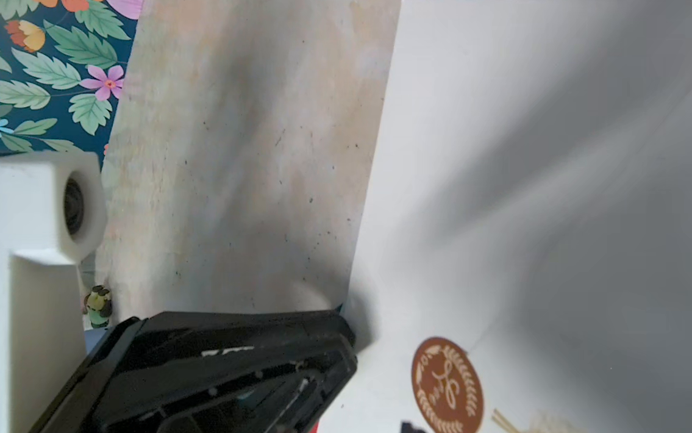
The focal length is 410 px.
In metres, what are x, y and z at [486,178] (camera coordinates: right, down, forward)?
(0.042, -0.011, 0.125)

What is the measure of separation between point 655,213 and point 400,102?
0.273 feet

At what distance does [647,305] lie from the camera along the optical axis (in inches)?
3.75

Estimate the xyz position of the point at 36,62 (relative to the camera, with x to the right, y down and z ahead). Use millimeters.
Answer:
(-371, -172, 476)

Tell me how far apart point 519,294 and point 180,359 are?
11.5cm

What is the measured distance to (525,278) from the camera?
0.116 metres

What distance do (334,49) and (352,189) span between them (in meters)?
0.059

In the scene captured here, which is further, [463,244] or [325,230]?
[325,230]

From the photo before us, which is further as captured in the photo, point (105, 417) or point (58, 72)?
point (58, 72)

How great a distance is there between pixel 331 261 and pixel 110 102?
0.513m

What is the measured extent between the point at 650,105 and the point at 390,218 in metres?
0.082

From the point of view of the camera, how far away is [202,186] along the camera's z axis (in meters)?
0.297

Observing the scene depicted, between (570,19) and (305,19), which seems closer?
(570,19)

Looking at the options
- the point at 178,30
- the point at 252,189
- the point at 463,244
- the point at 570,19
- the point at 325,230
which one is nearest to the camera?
the point at 570,19

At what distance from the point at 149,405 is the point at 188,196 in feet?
0.732

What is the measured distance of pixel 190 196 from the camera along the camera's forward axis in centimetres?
31.8

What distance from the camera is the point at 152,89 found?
40.8 centimetres

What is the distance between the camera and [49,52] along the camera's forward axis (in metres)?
0.470

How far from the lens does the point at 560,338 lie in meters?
0.109

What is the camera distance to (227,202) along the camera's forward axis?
0.264 meters

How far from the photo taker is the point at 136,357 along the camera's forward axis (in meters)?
0.145

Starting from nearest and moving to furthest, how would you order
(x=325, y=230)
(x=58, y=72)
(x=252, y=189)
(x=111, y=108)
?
(x=325, y=230)
(x=252, y=189)
(x=58, y=72)
(x=111, y=108)

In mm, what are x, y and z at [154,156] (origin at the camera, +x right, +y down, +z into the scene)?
(-192, -56, 401)
